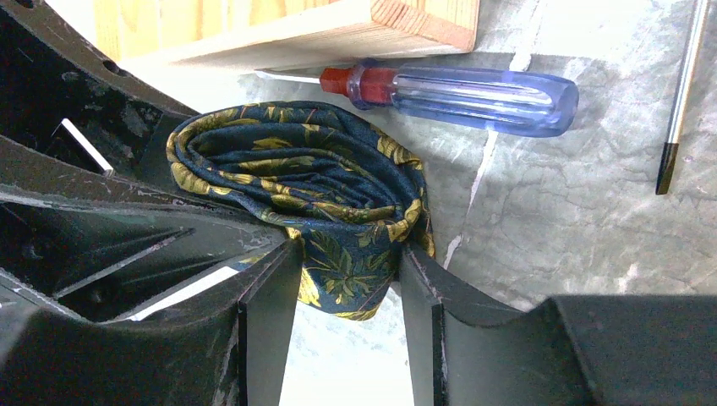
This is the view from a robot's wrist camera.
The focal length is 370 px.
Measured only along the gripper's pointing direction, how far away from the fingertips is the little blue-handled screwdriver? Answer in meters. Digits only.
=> 0.007
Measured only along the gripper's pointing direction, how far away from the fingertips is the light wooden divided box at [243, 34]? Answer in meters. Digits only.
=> 0.050
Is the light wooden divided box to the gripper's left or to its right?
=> left
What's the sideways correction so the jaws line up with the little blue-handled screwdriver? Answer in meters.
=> right 0.050
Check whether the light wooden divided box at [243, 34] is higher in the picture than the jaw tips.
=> yes
